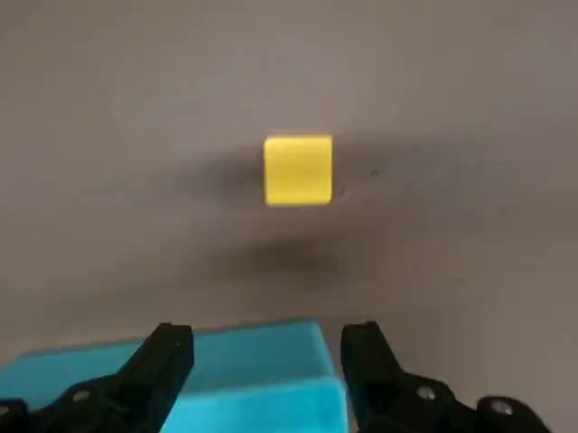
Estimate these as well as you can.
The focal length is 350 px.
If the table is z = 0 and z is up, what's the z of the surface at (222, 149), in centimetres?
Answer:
0.0
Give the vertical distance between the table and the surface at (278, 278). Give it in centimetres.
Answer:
0.0
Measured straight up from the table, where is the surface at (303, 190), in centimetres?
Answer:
4.9
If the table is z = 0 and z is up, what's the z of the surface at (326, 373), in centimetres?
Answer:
8.5
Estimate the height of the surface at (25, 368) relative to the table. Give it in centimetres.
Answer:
2.2
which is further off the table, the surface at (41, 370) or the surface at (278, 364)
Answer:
surface at (278, 364)
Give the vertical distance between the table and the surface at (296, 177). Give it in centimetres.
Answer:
4.9
